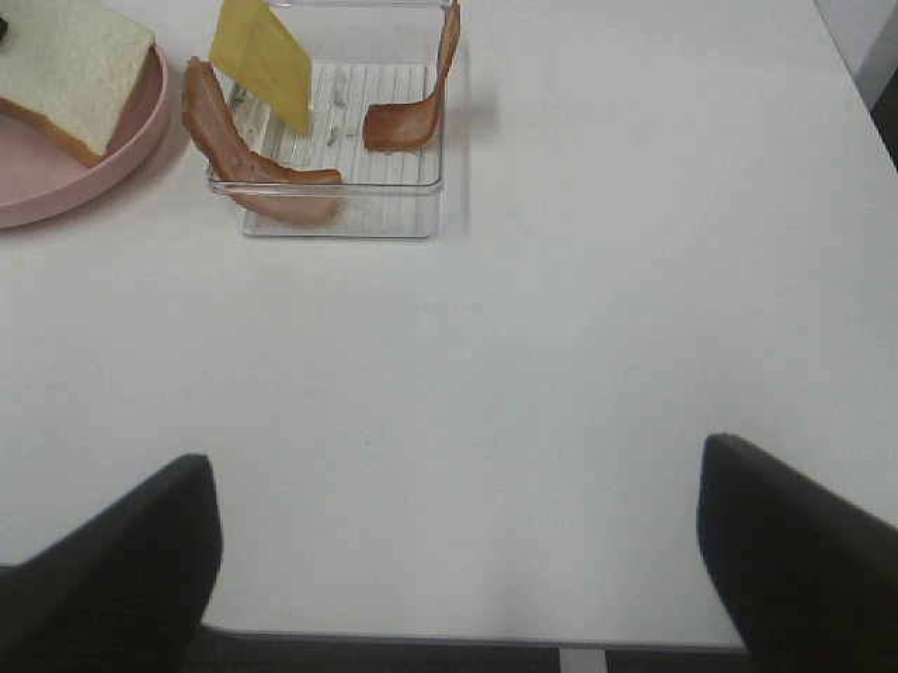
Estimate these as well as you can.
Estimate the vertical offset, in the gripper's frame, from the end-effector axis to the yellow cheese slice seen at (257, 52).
6.5 cm up.
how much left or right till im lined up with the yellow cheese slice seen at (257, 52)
11.5 cm left.
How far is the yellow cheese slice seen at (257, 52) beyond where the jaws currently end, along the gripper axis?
38.4 cm.
